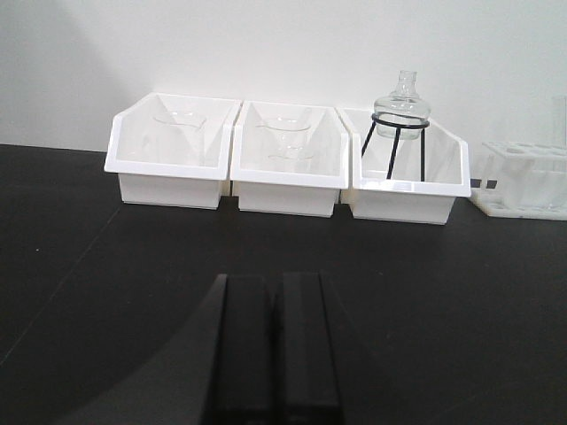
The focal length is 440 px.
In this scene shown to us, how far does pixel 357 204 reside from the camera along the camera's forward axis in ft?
1.93

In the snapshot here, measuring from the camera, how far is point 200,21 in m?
0.70

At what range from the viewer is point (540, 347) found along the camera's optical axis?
1.267ft

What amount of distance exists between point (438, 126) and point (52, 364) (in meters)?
0.58

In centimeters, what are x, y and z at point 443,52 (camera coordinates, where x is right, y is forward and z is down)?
(27.4, 71.5, -22.8)

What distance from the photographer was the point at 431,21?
0.69 m

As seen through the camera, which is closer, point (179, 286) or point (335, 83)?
point (179, 286)

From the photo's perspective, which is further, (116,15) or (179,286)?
(116,15)

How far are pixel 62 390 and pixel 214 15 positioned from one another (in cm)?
56.9

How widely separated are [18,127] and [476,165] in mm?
808

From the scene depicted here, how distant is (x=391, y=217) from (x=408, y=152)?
11.0 centimetres

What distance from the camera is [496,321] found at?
416 millimetres

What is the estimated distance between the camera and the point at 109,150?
0.55 metres

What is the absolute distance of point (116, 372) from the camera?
0.33 m

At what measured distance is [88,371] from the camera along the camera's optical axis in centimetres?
32.5

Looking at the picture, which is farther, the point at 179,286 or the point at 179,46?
the point at 179,46

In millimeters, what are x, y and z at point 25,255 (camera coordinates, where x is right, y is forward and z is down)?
(-256, 456, 64)
